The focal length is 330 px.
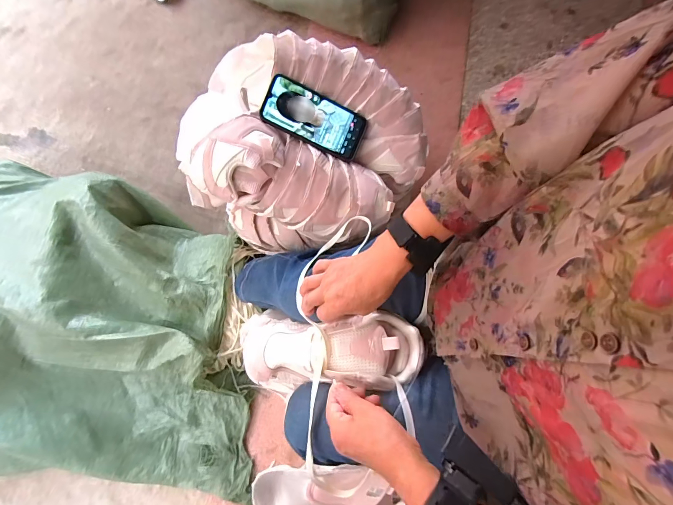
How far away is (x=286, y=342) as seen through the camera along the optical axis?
1.472ft

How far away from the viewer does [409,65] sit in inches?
40.78

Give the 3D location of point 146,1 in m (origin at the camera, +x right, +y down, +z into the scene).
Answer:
(-0.679, -0.898, 1.173)

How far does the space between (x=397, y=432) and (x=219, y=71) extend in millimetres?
683

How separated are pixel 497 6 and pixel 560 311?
127.9 centimetres

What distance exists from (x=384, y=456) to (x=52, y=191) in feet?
2.793

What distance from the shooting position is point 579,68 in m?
0.253

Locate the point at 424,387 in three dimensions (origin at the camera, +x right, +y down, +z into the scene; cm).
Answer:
(11.4, 17.6, 42.8)

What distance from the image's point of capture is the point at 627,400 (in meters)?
0.181

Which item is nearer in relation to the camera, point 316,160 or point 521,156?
point 521,156

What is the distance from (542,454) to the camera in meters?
0.257

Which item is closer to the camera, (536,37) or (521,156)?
(521,156)

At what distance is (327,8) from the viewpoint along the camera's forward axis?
0.951 metres

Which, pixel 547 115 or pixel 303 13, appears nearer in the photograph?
pixel 547 115

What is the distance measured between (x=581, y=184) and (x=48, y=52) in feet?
5.601

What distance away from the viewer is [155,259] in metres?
0.772

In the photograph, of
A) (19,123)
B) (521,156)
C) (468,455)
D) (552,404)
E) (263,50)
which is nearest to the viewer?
(552,404)

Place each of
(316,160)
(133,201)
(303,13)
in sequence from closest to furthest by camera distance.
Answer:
(316,160) < (133,201) < (303,13)

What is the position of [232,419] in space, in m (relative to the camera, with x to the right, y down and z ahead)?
(-0.260, 0.416, 0.817)

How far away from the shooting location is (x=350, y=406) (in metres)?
0.356

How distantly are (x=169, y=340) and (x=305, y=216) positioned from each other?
0.446 metres

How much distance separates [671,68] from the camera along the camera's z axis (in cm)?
19.0

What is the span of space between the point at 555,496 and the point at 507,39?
1243mm
